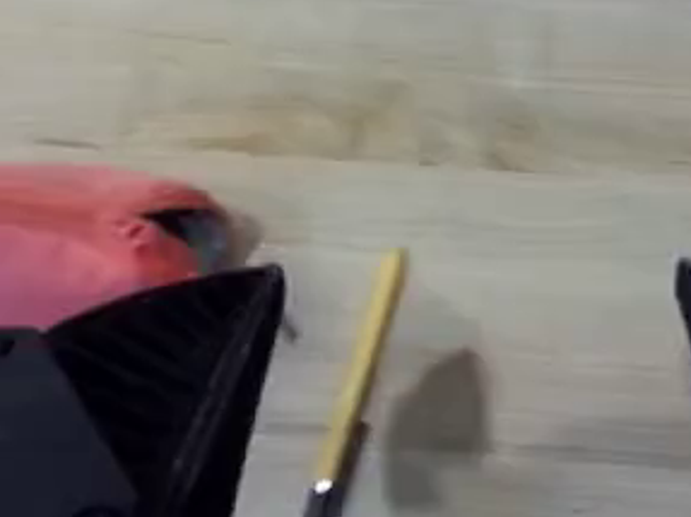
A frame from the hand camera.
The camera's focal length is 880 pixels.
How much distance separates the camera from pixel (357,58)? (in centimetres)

Approximately 45.9 centimetres

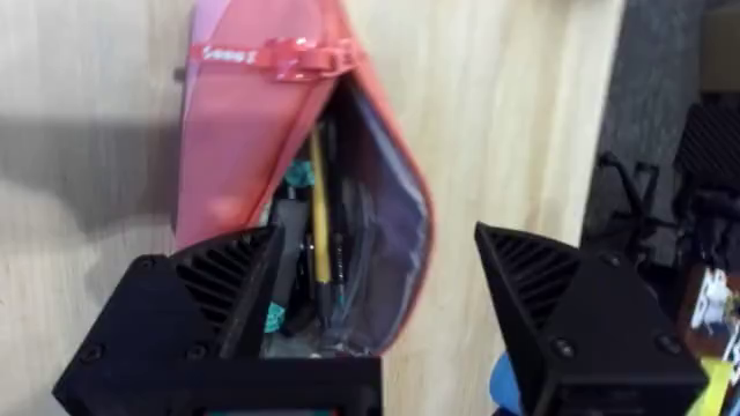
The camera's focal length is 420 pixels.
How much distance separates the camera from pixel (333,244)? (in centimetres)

Approximately 26.9 centimetres

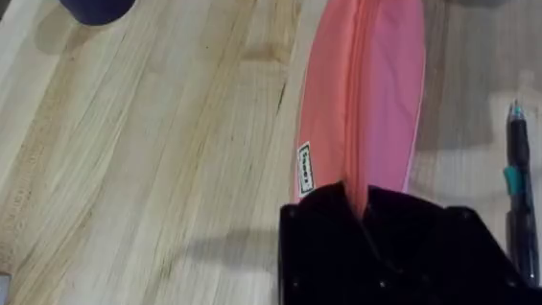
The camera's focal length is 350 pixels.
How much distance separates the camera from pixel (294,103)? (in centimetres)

Approximately 31.2 centimetres

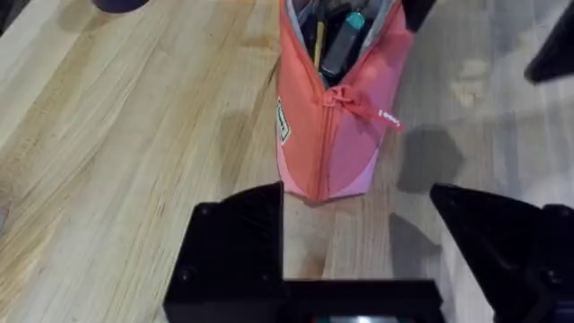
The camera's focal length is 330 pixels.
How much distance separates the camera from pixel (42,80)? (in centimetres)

Approximately 34.7 centimetres

